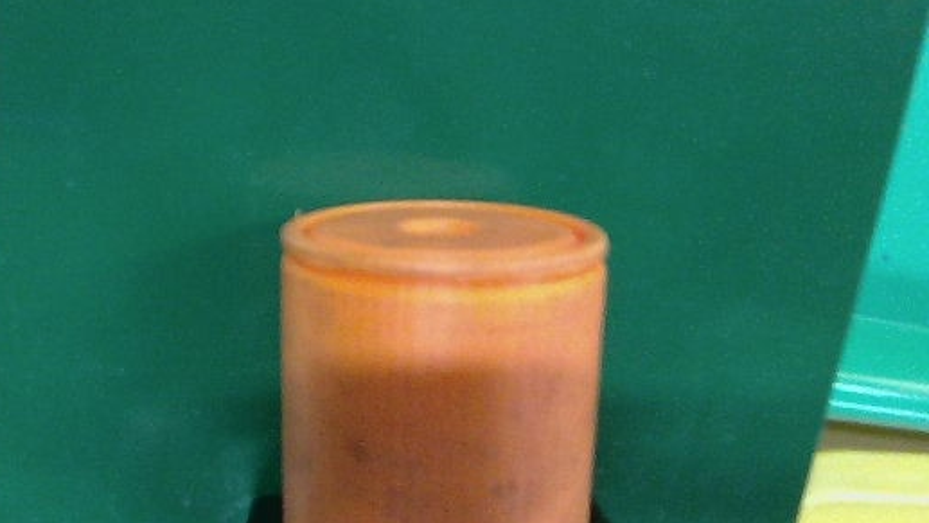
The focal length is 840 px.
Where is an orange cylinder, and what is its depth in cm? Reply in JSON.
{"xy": [444, 319], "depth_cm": 11.3}
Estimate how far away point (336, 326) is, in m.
0.12
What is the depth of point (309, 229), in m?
0.13
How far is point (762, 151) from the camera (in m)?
0.15
